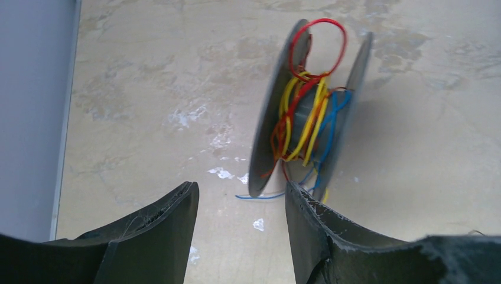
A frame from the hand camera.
the black two-flanged spool distance along gripper axis: 70 mm
the black two-flanged spool L/R: Right
